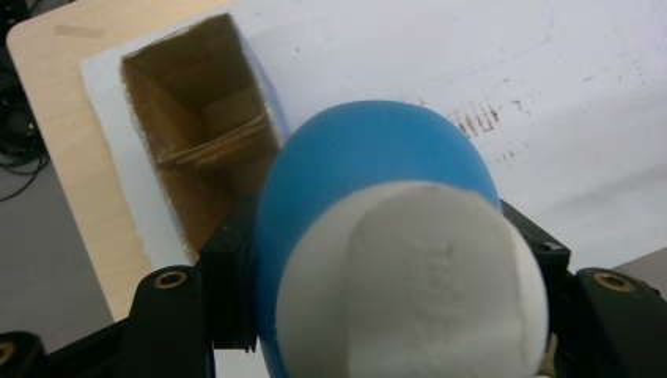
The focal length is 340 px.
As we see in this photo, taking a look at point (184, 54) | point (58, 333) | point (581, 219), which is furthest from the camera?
point (58, 333)

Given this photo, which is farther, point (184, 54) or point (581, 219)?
point (581, 219)

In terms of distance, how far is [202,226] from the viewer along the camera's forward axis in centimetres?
31.0

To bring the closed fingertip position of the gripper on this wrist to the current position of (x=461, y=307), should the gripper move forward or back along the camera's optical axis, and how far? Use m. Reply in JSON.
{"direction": "back", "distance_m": 0.058}

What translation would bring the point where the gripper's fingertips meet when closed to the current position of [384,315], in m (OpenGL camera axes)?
(-0.001, -0.013, 0.059)

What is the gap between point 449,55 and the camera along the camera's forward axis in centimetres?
43.9

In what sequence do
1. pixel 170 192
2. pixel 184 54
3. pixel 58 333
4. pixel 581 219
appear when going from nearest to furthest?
pixel 170 192, pixel 184 54, pixel 581 219, pixel 58 333

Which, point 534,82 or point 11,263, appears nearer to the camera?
point 534,82

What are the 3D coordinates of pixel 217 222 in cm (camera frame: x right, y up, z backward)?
(-11.8, -3.4, -34.6)

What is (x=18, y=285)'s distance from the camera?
3.730 ft

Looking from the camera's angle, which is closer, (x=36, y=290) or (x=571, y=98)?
(x=571, y=98)

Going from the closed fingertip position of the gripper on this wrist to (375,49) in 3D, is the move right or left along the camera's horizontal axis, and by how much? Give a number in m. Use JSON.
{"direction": "right", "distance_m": 0.043}

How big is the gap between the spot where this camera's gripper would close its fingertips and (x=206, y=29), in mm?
251

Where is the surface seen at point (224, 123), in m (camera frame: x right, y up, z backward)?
(-0.141, 0.084, -0.436)

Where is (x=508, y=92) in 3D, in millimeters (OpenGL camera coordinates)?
(225, 125, -438)

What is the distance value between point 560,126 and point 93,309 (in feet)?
4.53

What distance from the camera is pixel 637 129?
0.44 metres

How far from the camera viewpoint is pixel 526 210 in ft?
1.43

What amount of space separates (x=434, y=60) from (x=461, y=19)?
0.06 meters

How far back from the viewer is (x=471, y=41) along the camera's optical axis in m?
0.44

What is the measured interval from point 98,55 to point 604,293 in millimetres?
569

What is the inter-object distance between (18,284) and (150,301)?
151.2 centimetres

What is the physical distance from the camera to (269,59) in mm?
441

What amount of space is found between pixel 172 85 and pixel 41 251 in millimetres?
1171

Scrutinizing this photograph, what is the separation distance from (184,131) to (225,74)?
0.08m

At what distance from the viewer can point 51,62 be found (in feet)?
1.52

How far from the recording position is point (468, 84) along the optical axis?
17.26 inches
